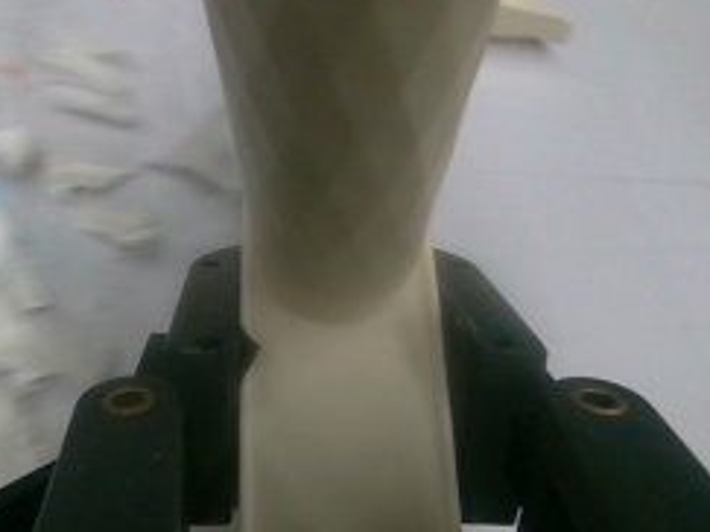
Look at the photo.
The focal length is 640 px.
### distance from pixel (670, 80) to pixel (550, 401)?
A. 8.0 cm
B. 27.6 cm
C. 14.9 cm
B

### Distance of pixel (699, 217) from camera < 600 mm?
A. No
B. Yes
B

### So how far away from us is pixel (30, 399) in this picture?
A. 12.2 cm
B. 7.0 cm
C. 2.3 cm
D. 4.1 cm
A

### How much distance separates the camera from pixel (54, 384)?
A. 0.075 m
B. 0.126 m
B

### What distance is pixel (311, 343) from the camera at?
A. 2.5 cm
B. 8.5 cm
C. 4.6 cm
B

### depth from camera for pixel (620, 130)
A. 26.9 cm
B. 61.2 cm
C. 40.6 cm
A

